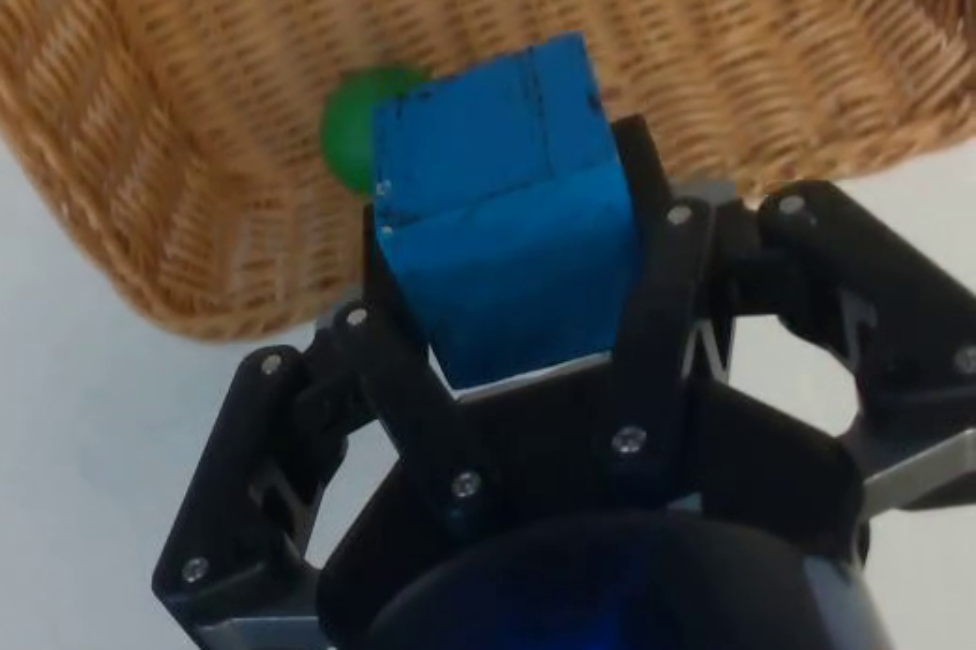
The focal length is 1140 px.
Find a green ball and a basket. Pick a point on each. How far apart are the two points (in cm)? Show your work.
Green ball: at (345, 133), depth ≈ 37.1 cm
Basket: at (154, 45), depth ≈ 38.5 cm
Difference in the image plane ≈ 7.2 cm
Depth difference = 38.5 - 37.1 = 1.4 cm
Total distance = sqrt(difference in the image plane^2 + depth difference^2) = sqrt(7.2^2 + 1.4^2) = 7.3 cm
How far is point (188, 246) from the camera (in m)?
0.403
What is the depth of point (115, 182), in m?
0.380
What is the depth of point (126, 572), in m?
0.574
